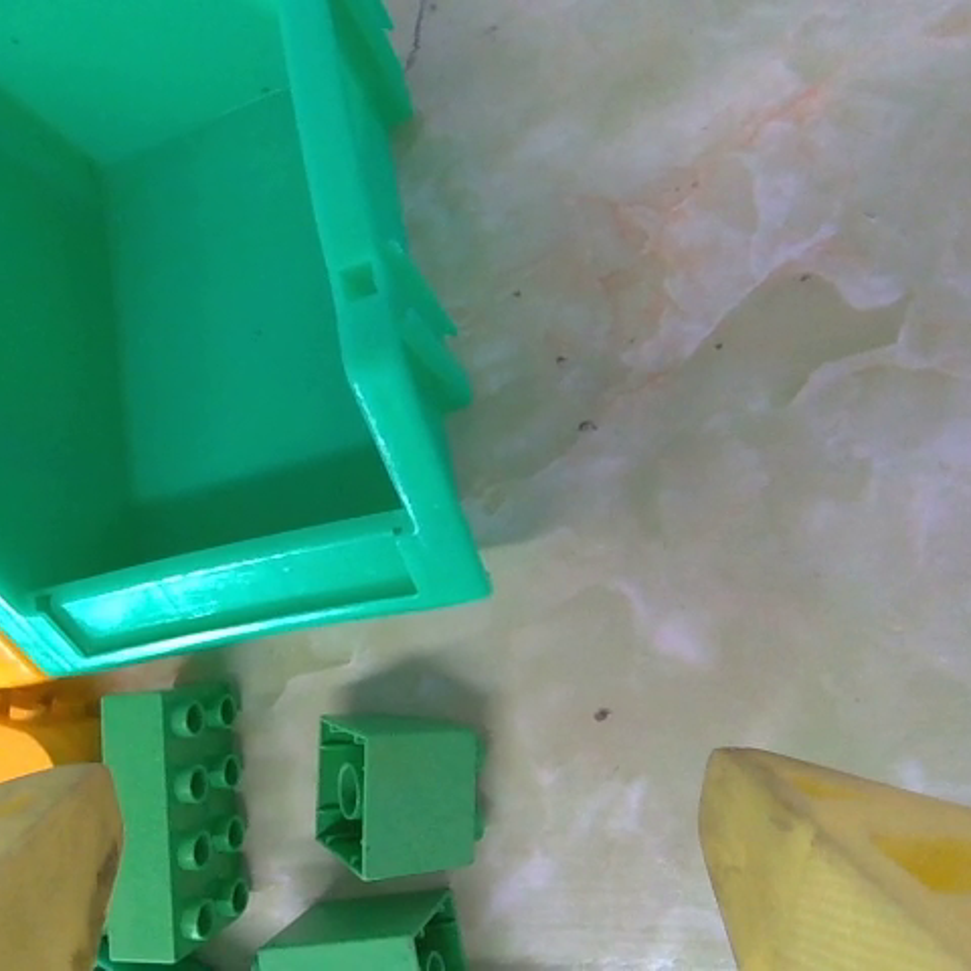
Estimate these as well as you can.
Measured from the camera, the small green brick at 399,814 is 17.8 centimetres away.
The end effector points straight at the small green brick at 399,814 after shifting 0.1 centimetres left and 7.0 centimetres down.
